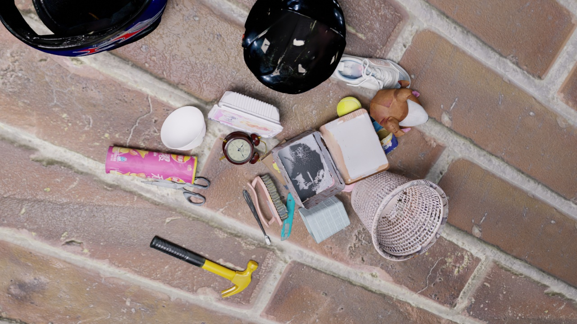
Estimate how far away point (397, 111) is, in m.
1.001
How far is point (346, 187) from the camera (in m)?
1.145
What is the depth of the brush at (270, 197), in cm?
111.9
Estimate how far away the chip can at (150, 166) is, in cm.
102.7
